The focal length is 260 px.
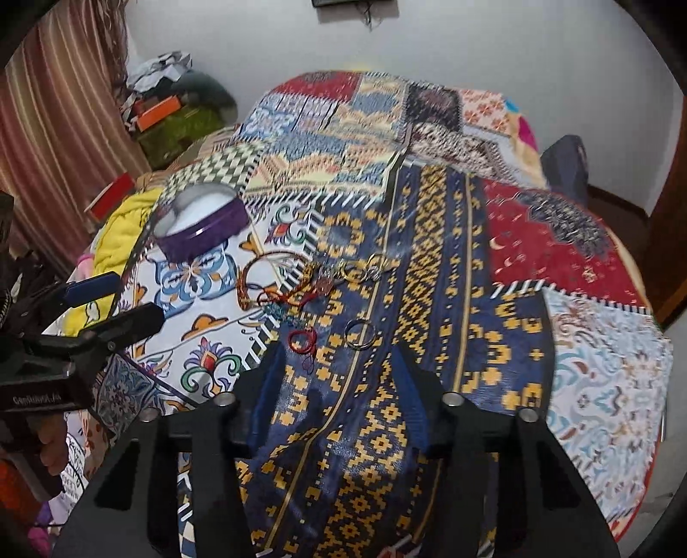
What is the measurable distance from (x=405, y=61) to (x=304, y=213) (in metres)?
1.357

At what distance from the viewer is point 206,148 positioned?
3.155 feet

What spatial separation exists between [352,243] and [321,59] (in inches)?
57.79

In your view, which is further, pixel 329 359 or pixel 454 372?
pixel 329 359

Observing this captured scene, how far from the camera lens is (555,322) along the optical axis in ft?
0.353

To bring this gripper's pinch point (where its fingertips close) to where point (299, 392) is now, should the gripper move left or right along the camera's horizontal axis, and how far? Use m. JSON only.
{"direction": "left", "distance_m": 0.024}

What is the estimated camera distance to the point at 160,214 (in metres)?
0.310

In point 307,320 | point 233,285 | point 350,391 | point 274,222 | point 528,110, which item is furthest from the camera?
point 528,110

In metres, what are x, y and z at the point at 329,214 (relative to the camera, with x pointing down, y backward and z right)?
(-0.064, -0.239, -0.004)

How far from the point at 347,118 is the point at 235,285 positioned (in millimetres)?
528

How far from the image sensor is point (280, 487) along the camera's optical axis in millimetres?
106

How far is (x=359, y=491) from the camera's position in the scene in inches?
4.03

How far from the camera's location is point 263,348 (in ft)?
0.577

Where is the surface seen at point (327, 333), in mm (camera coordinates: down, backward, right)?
(34, -182, -5)

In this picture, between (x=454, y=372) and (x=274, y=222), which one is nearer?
(x=454, y=372)

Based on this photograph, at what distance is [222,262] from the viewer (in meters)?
0.226

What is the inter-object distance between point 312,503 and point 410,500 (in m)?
0.049

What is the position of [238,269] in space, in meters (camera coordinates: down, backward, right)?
(-0.013, -0.223, -0.085)

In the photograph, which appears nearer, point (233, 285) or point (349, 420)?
point (349, 420)

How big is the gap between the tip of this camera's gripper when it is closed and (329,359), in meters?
0.045

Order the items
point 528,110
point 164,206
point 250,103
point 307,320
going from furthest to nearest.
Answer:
point 250,103 → point 528,110 → point 164,206 → point 307,320

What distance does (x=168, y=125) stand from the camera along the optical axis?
1133 millimetres

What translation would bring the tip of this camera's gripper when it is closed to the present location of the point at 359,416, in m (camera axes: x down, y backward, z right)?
(0.036, -0.003, 0.012)

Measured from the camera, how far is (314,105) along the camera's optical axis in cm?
57.8

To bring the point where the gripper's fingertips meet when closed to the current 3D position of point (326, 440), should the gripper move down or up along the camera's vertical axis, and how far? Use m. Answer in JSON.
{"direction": "down", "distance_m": 0.046}

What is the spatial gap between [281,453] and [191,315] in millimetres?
135

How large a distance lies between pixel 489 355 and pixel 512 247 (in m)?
0.104
